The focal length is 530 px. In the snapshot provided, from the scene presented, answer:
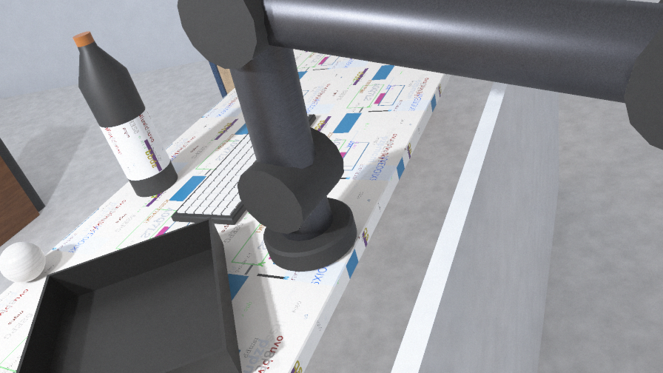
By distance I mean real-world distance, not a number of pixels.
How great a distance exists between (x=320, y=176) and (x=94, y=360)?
1.241 ft

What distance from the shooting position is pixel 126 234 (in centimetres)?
93.0

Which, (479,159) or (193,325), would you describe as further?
(193,325)

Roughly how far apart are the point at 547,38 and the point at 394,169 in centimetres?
49.3

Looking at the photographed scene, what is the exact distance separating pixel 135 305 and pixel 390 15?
0.55 meters

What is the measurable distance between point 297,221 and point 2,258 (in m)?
0.51

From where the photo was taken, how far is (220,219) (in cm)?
87.6

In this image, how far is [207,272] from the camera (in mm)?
782

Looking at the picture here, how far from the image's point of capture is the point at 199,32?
573 millimetres

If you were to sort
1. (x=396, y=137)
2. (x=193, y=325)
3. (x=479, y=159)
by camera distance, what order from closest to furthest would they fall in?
(x=479, y=159)
(x=193, y=325)
(x=396, y=137)

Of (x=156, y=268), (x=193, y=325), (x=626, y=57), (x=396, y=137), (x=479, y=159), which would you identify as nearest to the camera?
(x=626, y=57)

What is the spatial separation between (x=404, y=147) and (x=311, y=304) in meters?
0.38

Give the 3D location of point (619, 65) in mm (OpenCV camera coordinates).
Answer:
(218, -91, 400)

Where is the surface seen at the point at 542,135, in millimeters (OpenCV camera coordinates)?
(501, -122, 1259)

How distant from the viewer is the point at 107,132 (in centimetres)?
95.5

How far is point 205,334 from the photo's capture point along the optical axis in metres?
0.68

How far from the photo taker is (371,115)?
1.09 metres

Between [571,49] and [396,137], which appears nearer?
[571,49]

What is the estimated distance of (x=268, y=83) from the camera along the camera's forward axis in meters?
0.60

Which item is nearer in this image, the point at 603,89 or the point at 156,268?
the point at 603,89

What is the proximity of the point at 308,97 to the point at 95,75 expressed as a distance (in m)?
0.49

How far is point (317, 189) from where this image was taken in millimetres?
690

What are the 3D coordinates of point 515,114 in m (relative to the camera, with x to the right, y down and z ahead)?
(0.288, -0.113, 0.829)
